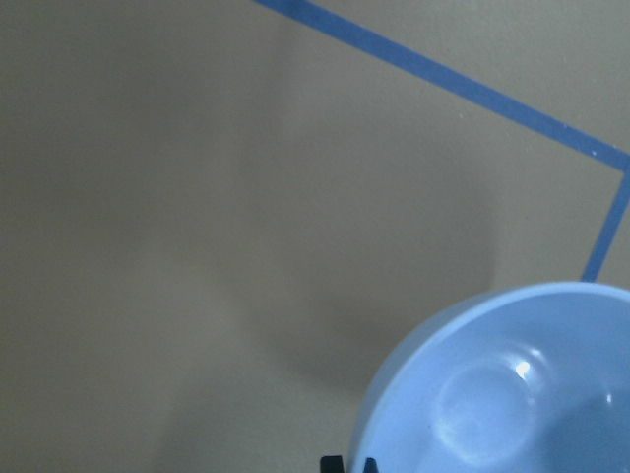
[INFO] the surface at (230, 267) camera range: 21.5 centimetres
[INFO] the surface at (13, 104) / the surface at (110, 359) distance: 11.8 centimetres
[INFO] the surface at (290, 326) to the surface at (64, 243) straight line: 10.9 centimetres
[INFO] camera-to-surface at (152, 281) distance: 20.9 centimetres
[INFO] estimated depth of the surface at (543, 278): 24.9 centimetres
